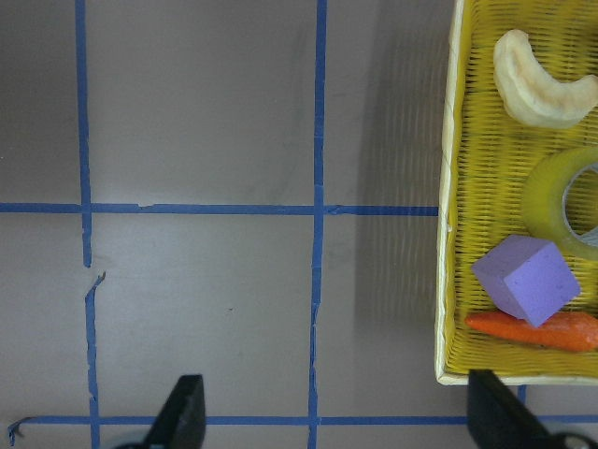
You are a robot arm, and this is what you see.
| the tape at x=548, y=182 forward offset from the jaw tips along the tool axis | 26.9 centimetres. |
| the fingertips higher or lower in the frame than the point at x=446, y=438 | Higher. |
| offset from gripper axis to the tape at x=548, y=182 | 22.5 centimetres right; 7.2 centimetres up. |
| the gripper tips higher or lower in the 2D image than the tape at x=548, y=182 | Lower. |
